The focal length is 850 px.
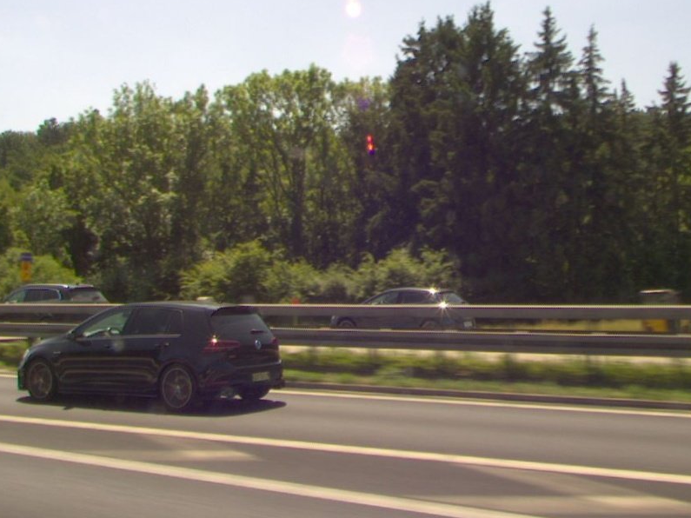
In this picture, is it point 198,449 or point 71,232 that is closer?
point 198,449

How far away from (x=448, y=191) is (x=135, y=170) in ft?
76.1

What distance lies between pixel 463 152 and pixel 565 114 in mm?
6951

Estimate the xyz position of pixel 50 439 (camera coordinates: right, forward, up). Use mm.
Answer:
(-3163, 9257, -1873)

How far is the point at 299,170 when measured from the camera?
2903 inches

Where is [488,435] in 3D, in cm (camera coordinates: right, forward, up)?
(157, 925, -187)

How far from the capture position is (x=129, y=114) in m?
65.1

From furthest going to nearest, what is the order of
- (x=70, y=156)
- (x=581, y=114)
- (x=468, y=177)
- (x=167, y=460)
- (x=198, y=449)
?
(x=70, y=156), (x=468, y=177), (x=581, y=114), (x=198, y=449), (x=167, y=460)

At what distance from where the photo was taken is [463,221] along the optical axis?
54876 millimetres

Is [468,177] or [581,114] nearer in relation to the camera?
[581,114]

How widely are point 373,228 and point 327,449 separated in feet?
179

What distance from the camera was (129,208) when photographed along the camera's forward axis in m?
68.0

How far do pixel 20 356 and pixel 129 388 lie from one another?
33.0ft

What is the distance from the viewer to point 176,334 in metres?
12.1

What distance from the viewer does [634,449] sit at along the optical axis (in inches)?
324

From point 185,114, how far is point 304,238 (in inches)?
535

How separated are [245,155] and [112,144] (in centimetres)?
1166

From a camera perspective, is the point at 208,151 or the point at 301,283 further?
the point at 208,151

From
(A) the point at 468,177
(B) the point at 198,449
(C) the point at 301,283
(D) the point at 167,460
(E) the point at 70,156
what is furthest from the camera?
(E) the point at 70,156

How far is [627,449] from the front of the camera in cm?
832

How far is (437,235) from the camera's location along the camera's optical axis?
180 ft

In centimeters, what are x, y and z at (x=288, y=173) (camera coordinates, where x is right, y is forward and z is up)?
(-501, 7568, 725)

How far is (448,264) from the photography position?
51.0 metres
